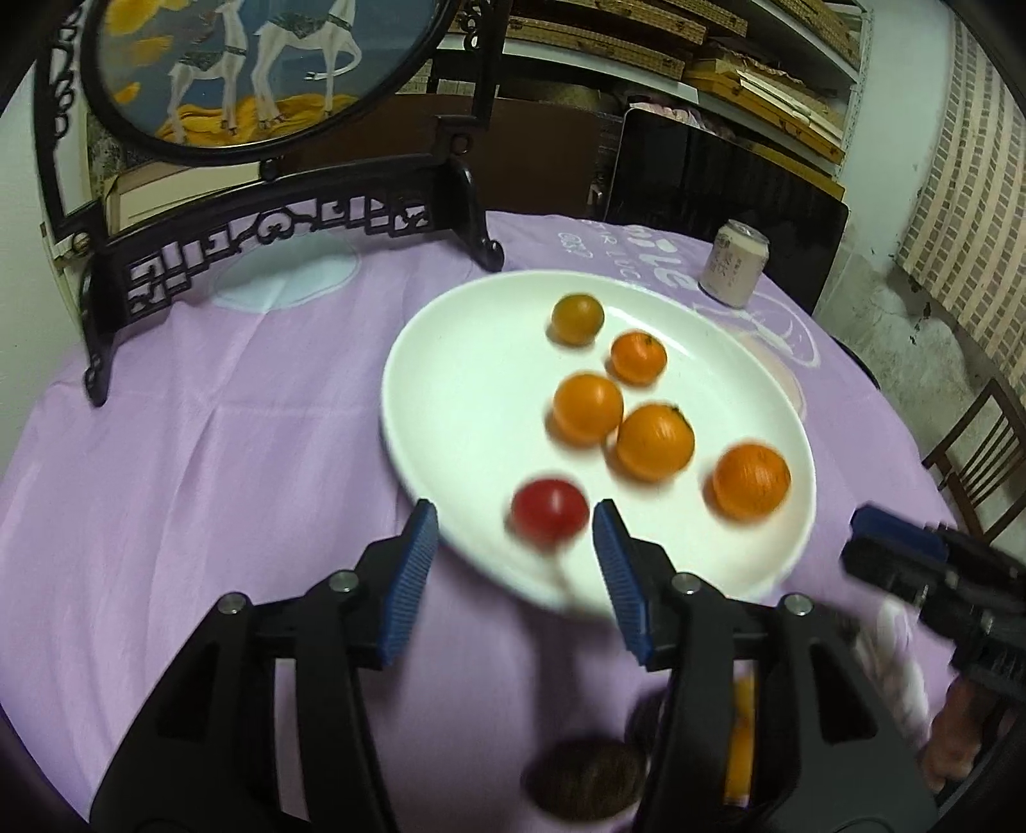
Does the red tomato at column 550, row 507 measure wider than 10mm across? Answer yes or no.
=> yes
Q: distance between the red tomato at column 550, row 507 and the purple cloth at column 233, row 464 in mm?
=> approx. 165mm
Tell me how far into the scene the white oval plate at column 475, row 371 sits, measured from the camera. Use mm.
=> approx. 236mm
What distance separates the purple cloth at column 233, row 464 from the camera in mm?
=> approx. 170mm
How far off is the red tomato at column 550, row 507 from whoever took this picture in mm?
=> approx. 149mm
